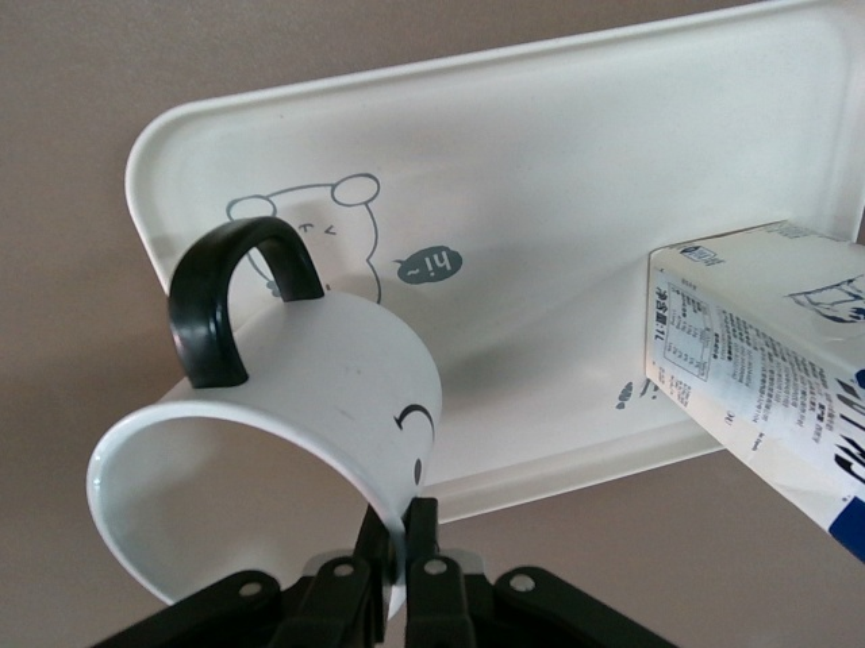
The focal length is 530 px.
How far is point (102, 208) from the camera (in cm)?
19.2
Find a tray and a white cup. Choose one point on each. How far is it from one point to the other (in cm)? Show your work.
Tray: at (491, 195), depth ~ 21.4 cm
White cup: at (257, 465), depth ~ 19.9 cm
Gap across the image ~ 14.0 cm
Depth gap = 21.4 - 19.9 = 1.5 cm
Straight-line distance = sqrt(gap across the image**2 + depth gap**2) = sqrt(14.0**2 + 1.5**2) = 14.1 cm
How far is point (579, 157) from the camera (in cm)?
21.3
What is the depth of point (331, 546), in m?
0.194
